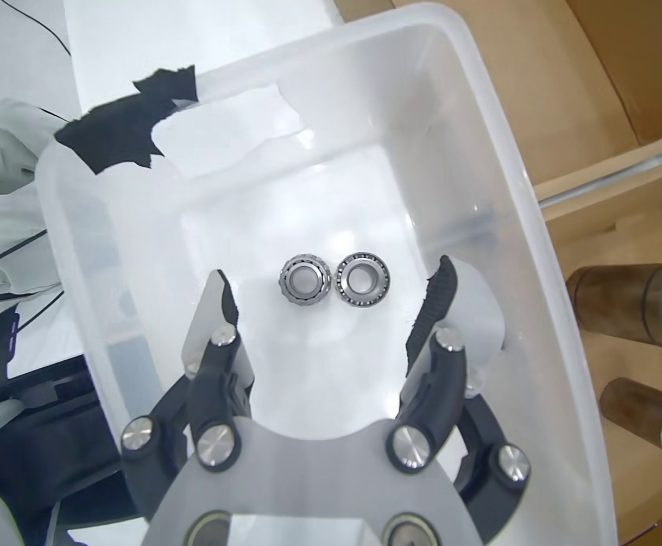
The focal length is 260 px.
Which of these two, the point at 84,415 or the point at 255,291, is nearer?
the point at 255,291

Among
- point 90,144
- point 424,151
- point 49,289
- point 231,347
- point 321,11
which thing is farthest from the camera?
point 49,289

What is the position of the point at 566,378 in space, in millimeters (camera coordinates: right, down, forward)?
(98, 44, 104)

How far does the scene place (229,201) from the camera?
0.20 meters

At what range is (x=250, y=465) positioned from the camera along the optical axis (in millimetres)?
55

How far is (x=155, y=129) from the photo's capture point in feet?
0.36

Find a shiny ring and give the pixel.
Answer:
(303,279)

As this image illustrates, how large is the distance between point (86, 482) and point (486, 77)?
76.8 centimetres

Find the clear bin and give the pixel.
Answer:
[508,153]

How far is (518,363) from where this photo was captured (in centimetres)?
13.3

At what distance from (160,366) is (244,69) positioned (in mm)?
209

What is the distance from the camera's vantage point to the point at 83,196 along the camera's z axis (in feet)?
0.38

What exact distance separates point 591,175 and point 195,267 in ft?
0.83

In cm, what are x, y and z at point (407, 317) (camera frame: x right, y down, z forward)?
(5.5, 3.3, 19.5)

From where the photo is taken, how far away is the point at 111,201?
5.21 inches

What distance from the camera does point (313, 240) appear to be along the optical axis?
19.6cm

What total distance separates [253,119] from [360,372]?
0.586 ft

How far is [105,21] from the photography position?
193mm

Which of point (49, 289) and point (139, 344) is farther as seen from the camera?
point (49, 289)
